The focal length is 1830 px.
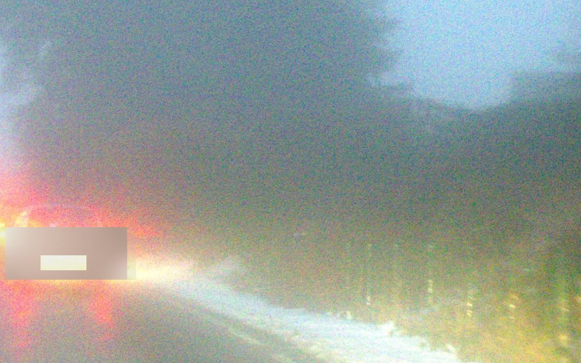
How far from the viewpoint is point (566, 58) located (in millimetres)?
13388

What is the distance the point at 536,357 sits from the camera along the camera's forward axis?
545 inches

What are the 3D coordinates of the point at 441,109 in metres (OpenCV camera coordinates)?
(2.71, -1.30, 32.86)

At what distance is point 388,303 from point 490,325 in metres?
4.83

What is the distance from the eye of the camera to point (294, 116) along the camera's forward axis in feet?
111

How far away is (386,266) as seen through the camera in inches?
837

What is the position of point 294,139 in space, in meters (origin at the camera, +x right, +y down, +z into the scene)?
(0.07, -0.76, 33.94)

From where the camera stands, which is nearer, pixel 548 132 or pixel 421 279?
pixel 421 279

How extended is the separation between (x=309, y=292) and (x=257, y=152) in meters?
8.35

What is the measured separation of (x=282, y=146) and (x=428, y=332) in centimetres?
1562

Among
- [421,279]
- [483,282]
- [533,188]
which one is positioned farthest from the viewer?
[421,279]

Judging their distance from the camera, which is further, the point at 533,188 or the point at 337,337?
the point at 533,188

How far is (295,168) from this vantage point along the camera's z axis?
1260 inches

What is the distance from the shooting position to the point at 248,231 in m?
32.1

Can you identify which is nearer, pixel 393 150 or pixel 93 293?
pixel 93 293

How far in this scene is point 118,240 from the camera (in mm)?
28799

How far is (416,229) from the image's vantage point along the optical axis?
74.0 feet

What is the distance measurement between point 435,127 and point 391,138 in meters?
0.88

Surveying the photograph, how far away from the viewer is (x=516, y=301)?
16.0 m

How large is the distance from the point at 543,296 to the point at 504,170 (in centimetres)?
731

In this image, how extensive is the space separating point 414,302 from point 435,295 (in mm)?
916

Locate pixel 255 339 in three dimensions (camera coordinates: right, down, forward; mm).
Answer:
(-379, 1685, 19580)

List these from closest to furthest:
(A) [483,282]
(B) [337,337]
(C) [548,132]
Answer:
(A) [483,282], (B) [337,337], (C) [548,132]
